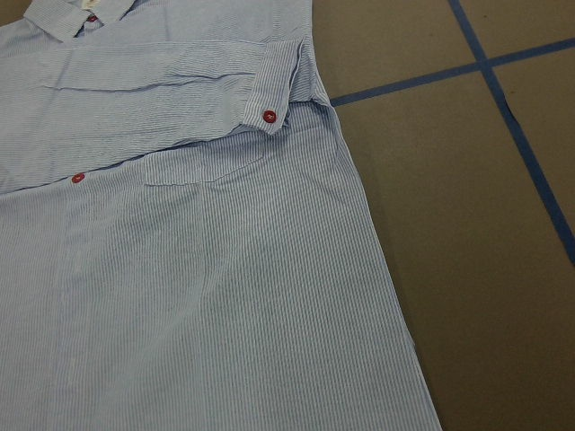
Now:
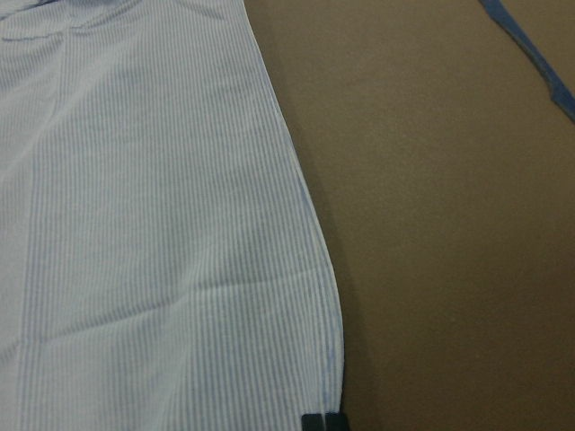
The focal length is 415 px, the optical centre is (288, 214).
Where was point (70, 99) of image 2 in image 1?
[218, 261]
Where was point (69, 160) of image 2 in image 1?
[227, 325]
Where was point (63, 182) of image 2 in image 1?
[225, 346]
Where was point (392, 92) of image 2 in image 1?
[488, 310]
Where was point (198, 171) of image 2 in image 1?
[337, 356]
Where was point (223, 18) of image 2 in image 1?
[344, 202]
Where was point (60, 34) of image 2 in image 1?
[196, 185]
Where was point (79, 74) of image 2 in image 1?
[221, 235]
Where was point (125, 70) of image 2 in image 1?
[263, 240]
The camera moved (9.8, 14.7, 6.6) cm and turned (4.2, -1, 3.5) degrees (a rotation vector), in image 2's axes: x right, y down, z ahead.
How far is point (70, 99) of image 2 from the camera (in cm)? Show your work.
Match in image 1: (218, 261)
Lens distortion: small
Without the rotation = (218, 261) rotated by (-4.2, 1, -3.5) degrees = (229, 296)
Disparity in y = 296 − 99 = 197 px
Pixels from centre = 296 − 214 = 82 px
Depth = (focal length × move down − pixels from centre × move ahead) / disparity = (415 × 14.7 − 82 × 6.6) / 197 = (6100.5 − 541.2) / 197 = 5559.3 / 197 = 28.2 cm
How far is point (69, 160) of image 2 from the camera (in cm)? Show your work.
Match in image 1: (227, 325)
Lens distortion: small
Without the rotation = (227, 325) rotated by (-4.2, 1, -3.5) degrees = (241, 361)
Disparity in y = 361 − 160 = 201 px
Pixels from centre = 361 − 214 = 147 px
Depth = (focal length × move down − pixels from centre × move ahead) / disparity = (415 × 14.7 − 147 × 6.6) / 201 = (6100.5 − 970.2) / 201 = 5130.3 / 201 = 25.5 cm
